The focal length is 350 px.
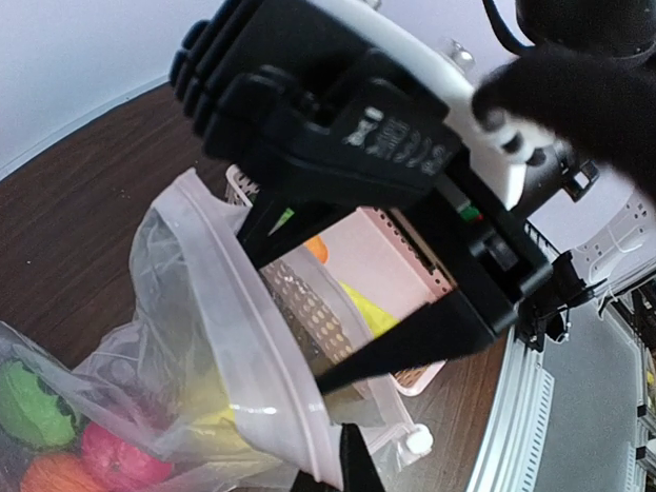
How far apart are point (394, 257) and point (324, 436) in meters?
0.42

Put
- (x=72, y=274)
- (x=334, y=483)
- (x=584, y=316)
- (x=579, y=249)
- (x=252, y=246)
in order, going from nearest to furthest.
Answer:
(x=334, y=483)
(x=252, y=246)
(x=72, y=274)
(x=579, y=249)
(x=584, y=316)

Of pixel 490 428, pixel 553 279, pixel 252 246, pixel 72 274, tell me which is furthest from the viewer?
pixel 553 279

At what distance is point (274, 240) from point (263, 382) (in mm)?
85

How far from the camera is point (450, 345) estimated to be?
9.7cm

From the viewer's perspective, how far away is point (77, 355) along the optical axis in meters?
0.27

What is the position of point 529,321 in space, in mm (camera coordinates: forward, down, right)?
(525, 127, 341)

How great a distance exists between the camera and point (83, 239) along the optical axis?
332 millimetres

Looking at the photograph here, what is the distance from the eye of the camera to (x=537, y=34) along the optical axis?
0.295 ft

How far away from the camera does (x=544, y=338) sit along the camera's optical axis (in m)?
0.53

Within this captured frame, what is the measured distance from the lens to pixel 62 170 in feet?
1.18

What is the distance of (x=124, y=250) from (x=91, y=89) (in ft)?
0.89

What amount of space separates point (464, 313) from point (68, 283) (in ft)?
1.23

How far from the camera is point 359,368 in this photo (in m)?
0.11

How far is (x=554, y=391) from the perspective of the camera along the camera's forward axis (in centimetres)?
48.0

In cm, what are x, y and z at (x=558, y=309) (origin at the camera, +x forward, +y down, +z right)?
(52.1, 10.8, 40.2)

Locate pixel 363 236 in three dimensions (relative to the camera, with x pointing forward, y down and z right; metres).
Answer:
(0.487, -0.013, 0.049)

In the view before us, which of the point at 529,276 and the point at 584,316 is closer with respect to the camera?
the point at 529,276

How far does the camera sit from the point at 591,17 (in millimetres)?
69

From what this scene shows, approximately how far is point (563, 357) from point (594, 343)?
15.6 centimetres

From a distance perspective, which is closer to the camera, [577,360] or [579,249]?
[579,249]

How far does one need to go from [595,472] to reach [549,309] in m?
0.33

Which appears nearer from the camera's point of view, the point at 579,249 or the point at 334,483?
the point at 334,483
